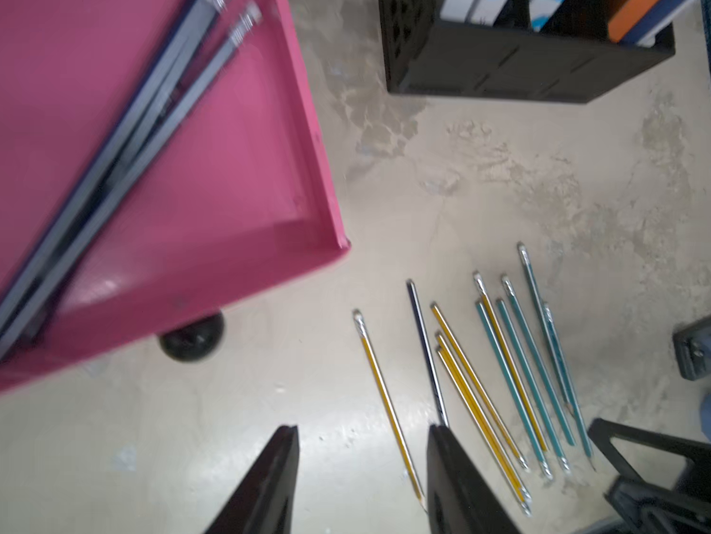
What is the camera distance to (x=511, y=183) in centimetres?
33.0

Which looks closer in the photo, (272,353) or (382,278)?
(272,353)

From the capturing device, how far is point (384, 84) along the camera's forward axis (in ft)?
0.979

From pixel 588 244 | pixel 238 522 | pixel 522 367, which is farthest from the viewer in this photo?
pixel 588 244

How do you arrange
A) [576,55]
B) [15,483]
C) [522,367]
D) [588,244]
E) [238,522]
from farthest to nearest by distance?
[588,244] > [522,367] > [576,55] > [15,483] > [238,522]

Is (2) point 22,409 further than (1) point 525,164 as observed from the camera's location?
No

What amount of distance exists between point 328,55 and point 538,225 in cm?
26.4

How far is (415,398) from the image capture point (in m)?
0.294

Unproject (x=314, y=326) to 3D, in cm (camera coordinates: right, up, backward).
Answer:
(-3.4, -4.7, -27.5)

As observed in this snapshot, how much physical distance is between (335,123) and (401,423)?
258 mm

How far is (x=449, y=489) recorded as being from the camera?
7.4 cm

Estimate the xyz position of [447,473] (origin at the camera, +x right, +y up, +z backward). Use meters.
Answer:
(0.022, -0.046, -0.076)

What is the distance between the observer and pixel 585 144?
35.8 cm

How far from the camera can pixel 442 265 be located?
0.306m

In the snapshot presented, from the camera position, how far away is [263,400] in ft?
0.864

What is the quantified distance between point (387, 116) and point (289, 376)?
0.768ft

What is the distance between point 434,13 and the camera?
218mm

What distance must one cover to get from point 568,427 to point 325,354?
0.881 feet

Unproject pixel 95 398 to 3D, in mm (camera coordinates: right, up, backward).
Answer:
(-184, -87, -237)

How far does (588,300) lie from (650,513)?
0.230m

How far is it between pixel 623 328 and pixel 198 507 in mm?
456

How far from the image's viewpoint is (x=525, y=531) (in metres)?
0.318
